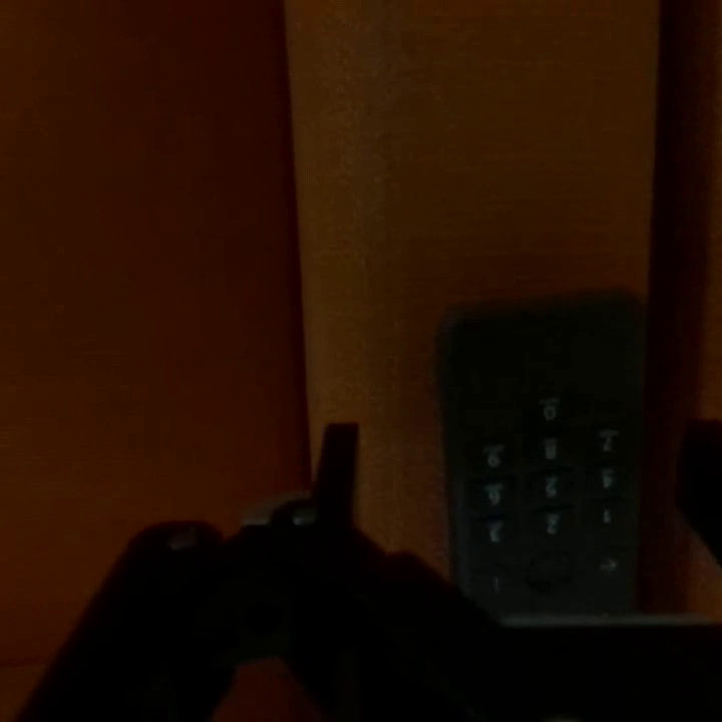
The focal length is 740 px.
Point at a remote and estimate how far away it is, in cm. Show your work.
Position in the image: (543, 359)
Edge pixels: (445, 459), (638, 453)
Apparent span = √((638 − 445)² + (459 − 453)²) = 193 px
Real span ≈ 4.7 cm
Depth = focal length × real span ÷ apparent span = 740 × 4.7 ÷ 193 = 18.0 cm
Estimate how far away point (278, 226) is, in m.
0.363
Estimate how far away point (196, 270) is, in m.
0.361
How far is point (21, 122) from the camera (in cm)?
33.8
